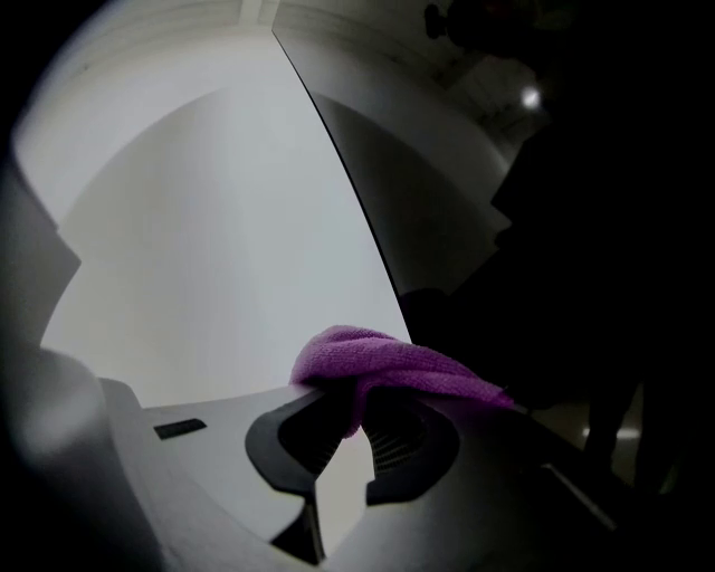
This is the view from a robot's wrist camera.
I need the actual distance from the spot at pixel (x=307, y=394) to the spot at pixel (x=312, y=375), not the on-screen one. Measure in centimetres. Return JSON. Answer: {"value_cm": 2.1}
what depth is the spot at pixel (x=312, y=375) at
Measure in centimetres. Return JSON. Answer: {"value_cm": 9.2}
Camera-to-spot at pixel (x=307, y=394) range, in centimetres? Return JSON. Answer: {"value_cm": 7.1}
